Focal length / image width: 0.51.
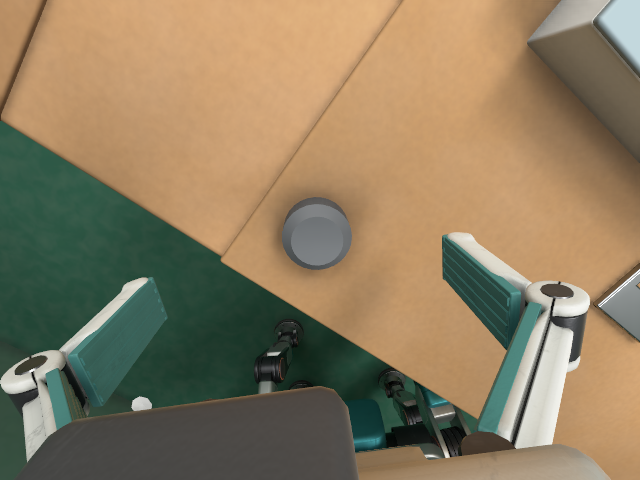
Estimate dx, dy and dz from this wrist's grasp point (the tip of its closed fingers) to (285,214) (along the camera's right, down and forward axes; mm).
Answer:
(-13, -36, 52)

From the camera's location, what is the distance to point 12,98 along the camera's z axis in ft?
0.648

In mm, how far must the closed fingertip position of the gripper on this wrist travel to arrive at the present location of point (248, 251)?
73

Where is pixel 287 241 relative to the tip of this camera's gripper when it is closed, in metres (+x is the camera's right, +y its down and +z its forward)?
(-0.010, -0.018, 0.035)

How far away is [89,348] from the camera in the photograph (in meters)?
0.120

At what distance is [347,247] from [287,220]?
41mm

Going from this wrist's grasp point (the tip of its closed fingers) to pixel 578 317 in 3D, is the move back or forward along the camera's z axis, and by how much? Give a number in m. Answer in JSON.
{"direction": "back", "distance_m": 0.070}

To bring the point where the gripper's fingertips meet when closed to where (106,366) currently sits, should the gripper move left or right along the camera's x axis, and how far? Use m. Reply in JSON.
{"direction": "left", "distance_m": 0.071}

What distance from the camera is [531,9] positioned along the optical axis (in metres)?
0.186

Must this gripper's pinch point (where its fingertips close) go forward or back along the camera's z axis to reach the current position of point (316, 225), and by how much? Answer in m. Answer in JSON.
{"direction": "forward", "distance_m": 0.030}

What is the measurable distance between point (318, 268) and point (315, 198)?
0.045 metres

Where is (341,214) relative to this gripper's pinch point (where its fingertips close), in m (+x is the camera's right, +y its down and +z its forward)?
(0.023, -0.034, 0.034)

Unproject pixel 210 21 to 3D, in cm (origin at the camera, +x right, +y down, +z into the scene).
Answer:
(-6.1, -12.2, 18.7)

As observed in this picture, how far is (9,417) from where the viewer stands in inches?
37.64

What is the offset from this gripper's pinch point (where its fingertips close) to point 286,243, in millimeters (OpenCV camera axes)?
(-11, -17, 37)

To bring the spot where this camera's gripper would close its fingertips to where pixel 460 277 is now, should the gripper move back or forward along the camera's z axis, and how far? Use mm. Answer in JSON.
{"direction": "back", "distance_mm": 21}

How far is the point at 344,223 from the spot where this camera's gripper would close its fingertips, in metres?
0.051

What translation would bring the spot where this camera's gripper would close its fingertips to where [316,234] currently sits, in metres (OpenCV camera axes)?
(0.008, -0.022, 0.032)

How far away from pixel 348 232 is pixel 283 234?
40mm

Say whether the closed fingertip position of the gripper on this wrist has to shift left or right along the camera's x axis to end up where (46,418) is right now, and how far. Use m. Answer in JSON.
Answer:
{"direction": "left", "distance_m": 0.063}
